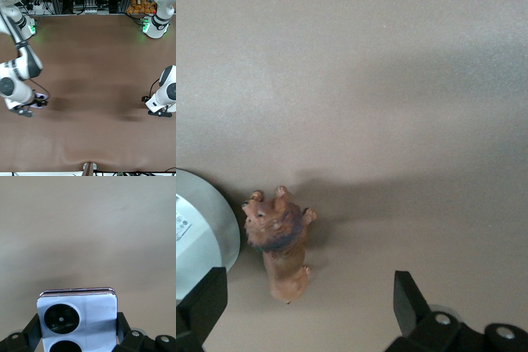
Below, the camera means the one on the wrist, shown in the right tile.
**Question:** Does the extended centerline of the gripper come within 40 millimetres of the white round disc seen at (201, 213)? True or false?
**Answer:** false

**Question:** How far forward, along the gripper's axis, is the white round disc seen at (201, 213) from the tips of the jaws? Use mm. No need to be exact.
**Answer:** 50

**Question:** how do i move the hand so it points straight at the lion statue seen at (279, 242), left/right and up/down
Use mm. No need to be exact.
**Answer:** left 19, up 25

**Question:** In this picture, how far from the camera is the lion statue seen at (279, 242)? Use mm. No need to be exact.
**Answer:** 167

